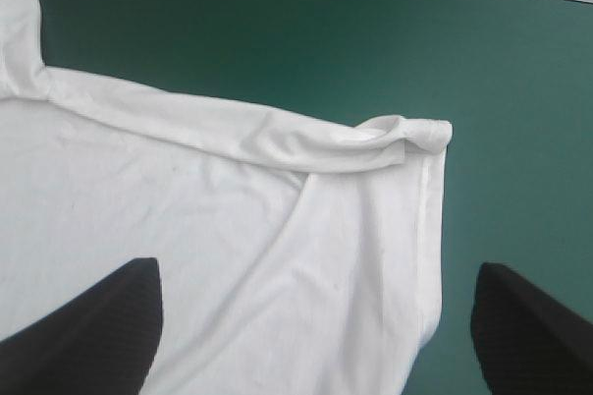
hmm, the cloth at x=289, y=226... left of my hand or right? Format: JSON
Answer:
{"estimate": "left"}
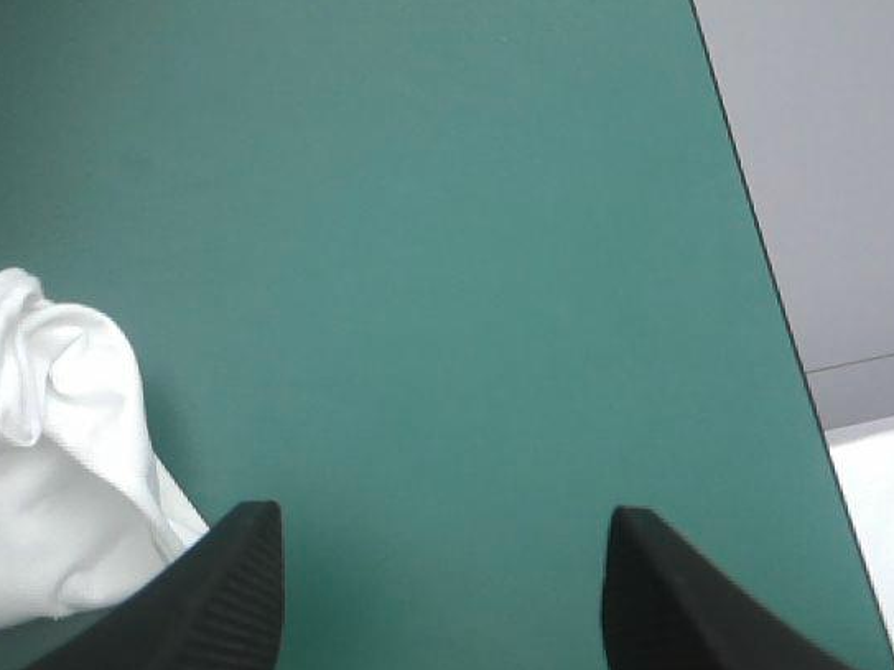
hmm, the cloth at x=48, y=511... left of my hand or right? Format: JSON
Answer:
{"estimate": "left"}
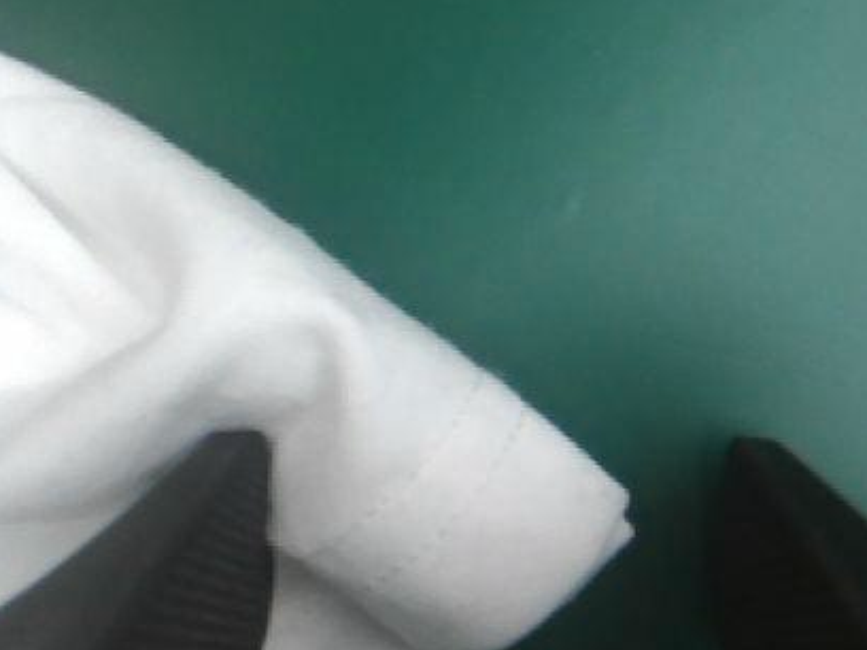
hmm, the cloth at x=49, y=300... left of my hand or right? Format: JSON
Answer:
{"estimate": "left"}
